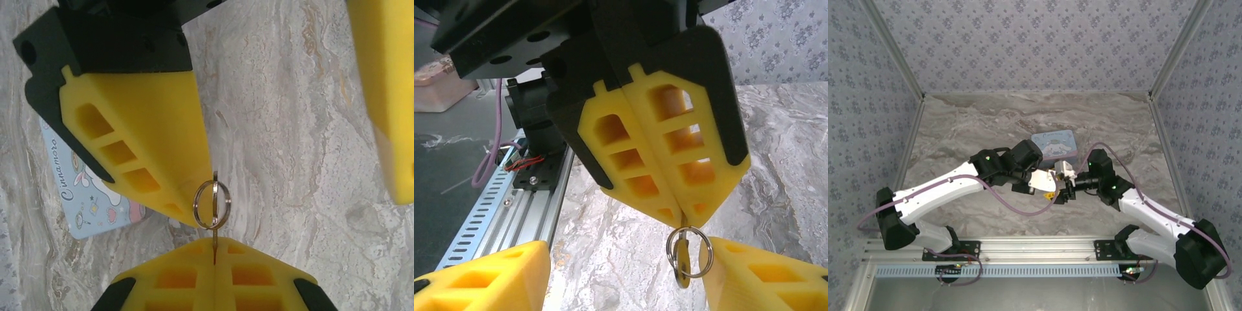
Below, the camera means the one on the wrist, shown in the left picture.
### Judging by depth only, is the small thin silver metal key near <213, 247> nearer to the viewer than the surface at <281, 149>?
a: Yes
b: No
a

### Judging by depth only, is the surface at <389, 245> nearer to the viewer than the surface at <143, 235>?
a: Yes
b: No
a

### Judging by depth only, is the surface at <295, 143> nearer to the viewer than the surface at <60, 45>?
a: Yes
b: No
b

### Judging by depth only, is the surface at <218, 22> nearer to the viewer than the surface at <6, 217>?
a: Yes
b: No
a

### Find the distance between the small thin silver metal key near <213, 247> and the surface at <281, 149>.
a: 15.2 inches
b: 8.4 inches
b

